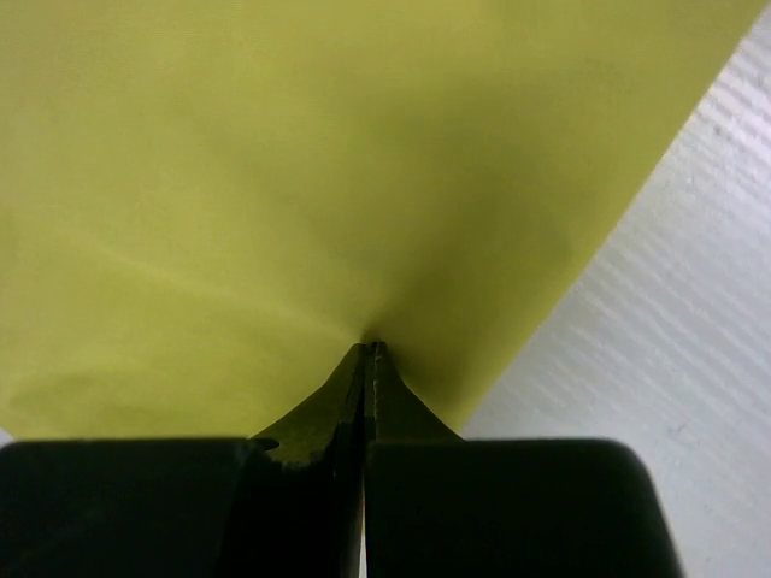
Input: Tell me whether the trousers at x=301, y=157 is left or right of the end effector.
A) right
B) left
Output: B) left
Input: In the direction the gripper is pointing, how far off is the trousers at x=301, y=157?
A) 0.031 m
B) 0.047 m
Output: A) 0.031 m
